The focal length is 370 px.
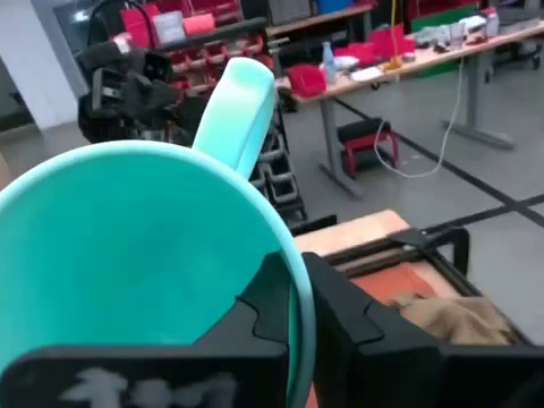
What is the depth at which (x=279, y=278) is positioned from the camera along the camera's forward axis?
8.6 centimetres

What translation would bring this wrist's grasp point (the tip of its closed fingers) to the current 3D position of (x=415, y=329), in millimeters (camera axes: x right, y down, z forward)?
(19, 2, -46)

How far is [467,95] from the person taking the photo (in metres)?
3.121

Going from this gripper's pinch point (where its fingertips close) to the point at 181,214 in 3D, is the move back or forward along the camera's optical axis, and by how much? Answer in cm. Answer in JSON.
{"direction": "forward", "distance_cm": 2.3}

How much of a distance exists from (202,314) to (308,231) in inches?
28.47

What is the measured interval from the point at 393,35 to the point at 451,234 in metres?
2.140

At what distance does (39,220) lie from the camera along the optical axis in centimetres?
10.6

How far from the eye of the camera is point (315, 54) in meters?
4.316

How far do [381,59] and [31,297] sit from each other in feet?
8.618

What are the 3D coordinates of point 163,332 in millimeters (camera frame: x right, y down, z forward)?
(-45, 53, 148)

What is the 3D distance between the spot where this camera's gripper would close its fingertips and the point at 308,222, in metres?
0.789

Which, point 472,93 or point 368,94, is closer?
point 472,93

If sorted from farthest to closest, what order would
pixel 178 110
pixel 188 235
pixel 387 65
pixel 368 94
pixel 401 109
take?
pixel 368 94, pixel 401 109, pixel 387 65, pixel 178 110, pixel 188 235

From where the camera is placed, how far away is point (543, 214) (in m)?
2.037

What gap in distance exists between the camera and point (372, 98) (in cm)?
440.0

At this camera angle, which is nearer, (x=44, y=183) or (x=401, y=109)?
(x=44, y=183)

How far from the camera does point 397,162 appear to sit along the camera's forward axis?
113.73 inches

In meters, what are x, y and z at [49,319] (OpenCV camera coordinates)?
(-0.074, 0.038, 0.118)

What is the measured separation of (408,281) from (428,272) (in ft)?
0.147

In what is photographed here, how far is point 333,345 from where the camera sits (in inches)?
2.69

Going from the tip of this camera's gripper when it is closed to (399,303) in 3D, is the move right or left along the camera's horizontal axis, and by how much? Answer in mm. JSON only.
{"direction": "right", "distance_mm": 176}

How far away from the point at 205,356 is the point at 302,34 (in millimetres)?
4694

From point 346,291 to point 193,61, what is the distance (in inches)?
82.91

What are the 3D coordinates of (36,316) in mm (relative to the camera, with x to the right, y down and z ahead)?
(-76, 36, 113)

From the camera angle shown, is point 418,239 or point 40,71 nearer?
point 418,239

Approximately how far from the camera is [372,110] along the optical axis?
405.5 centimetres

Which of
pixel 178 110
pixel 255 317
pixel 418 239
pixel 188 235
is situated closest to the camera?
pixel 255 317
